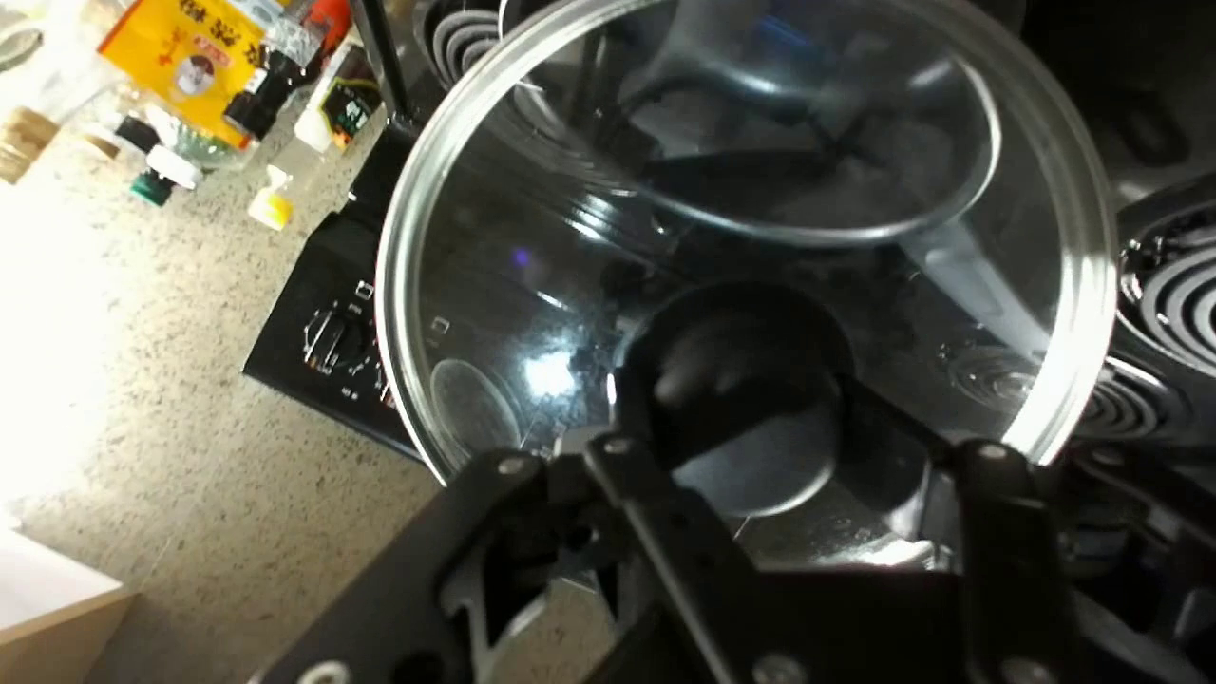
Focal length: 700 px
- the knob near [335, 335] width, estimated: 5.4 cm
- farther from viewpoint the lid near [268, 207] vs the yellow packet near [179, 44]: The lid
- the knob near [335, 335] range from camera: 64.2 cm
